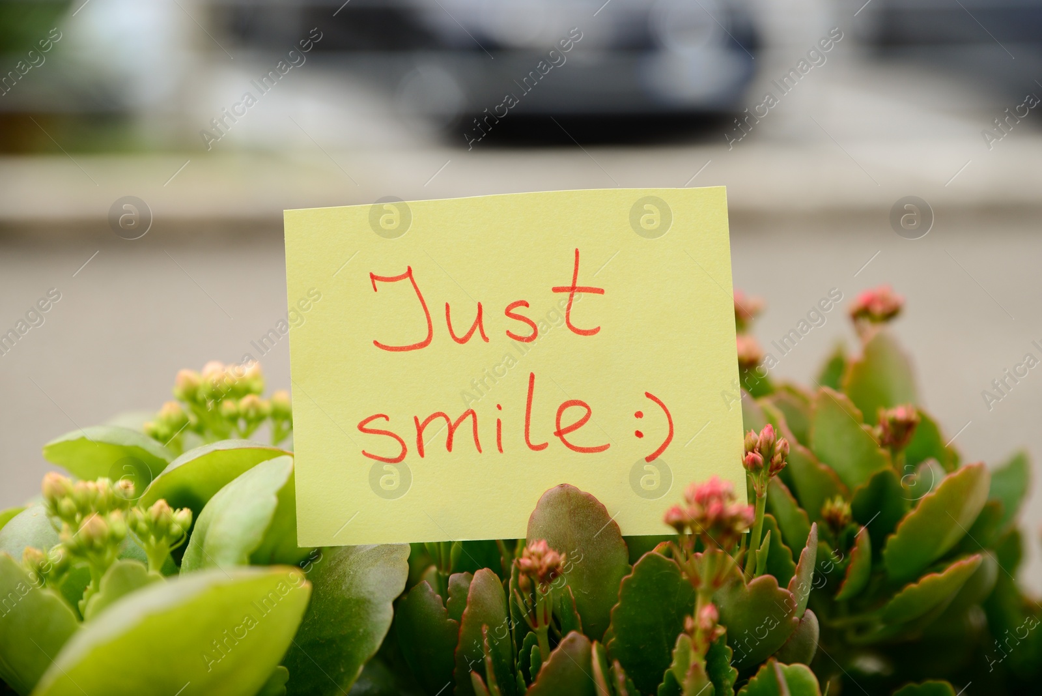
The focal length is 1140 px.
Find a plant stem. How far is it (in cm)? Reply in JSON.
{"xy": [755, 536], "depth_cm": 23.9}
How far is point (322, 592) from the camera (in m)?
0.24
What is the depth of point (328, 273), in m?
0.26
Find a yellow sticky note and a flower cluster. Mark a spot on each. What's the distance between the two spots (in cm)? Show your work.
Yellow sticky note: pixel (508, 360), depth ≈ 25.8 cm
Flower cluster: pixel (221, 406), depth ≈ 28.5 cm
Difference in the image plane ≈ 7.3 cm
Depth difference = 28.5 − 25.8 = 2.7 cm
Total distance = √(difference in the image plane² + depth difference²) = √(7.3² + 2.7²) = 7.8 cm
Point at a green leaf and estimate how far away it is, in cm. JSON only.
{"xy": [583, 550], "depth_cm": 24.1}
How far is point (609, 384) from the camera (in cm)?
25.8
